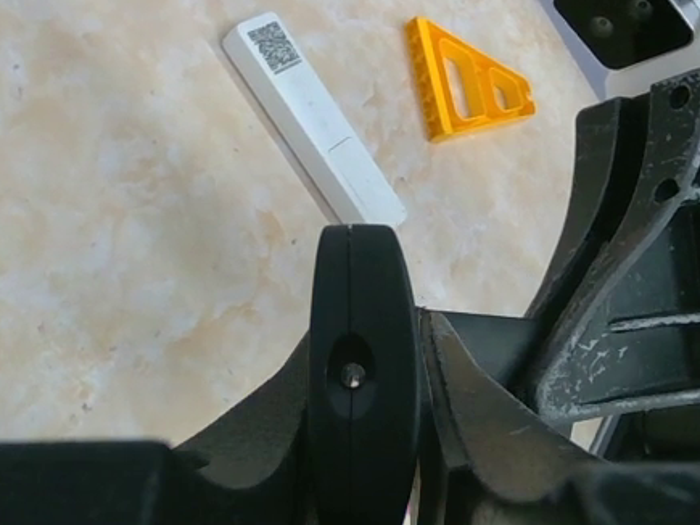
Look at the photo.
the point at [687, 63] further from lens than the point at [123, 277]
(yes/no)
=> No
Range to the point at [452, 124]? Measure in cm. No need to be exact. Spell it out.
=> Fifty-one centimetres
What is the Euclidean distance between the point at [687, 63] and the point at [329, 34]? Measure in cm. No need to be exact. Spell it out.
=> Twenty-eight centimetres
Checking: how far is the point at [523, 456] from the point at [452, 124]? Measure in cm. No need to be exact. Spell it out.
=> Forty-five centimetres
